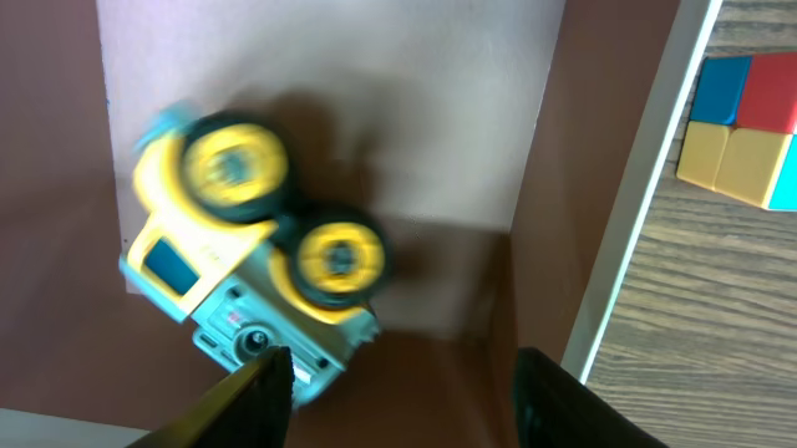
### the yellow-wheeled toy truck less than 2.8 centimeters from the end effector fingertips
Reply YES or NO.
NO

